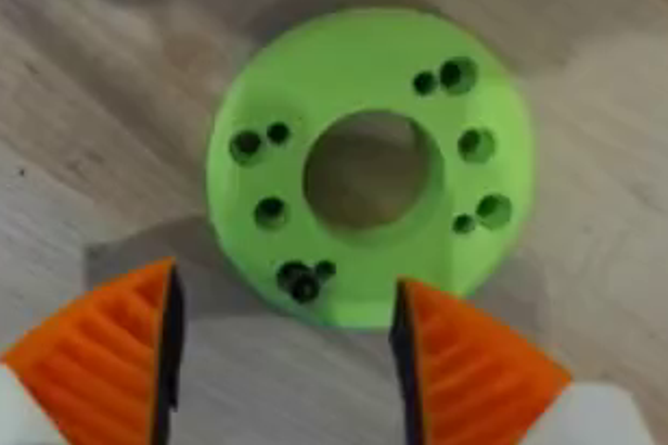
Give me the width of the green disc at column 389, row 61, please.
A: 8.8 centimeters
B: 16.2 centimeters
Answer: A: 8.8 centimeters
